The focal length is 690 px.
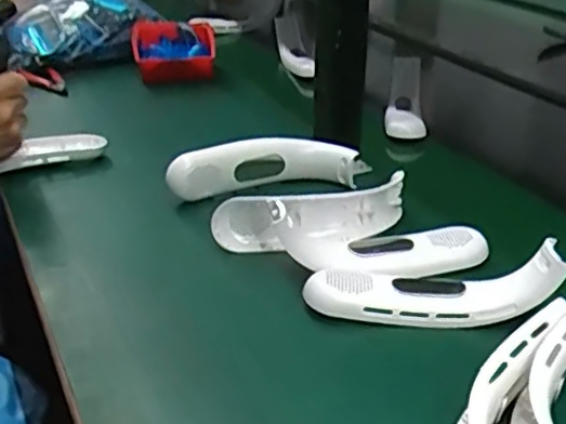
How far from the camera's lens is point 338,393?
1.580 ft

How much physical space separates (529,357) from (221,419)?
0.685 ft

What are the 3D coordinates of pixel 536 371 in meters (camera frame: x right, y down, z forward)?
(0.158, 0.099, 0.418)

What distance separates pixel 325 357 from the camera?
51.3cm

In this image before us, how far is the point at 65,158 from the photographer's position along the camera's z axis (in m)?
0.790

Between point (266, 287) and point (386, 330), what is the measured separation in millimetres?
113

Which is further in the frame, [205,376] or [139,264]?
[139,264]

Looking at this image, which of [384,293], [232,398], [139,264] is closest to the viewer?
[232,398]

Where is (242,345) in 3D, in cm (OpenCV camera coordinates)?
(-3.1, 10.4, 53.1)

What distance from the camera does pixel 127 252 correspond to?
65.0 centimetres

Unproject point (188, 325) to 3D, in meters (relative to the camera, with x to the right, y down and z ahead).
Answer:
(-0.077, 0.093, 0.561)

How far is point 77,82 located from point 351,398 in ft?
2.545

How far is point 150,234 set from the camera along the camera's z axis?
68.1cm

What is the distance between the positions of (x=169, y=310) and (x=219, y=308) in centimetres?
4.1

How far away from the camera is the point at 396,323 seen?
533 mm

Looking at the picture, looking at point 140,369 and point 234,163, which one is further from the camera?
point 234,163

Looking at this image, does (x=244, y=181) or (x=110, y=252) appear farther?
(x=244, y=181)

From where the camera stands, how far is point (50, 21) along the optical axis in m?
1.184

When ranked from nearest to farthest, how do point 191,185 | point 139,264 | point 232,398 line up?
1. point 232,398
2. point 139,264
3. point 191,185

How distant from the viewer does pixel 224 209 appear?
62.4 cm

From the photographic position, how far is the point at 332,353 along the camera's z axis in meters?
0.517

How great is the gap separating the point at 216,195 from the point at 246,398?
29.5 centimetres

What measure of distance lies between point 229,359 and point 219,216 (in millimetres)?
154
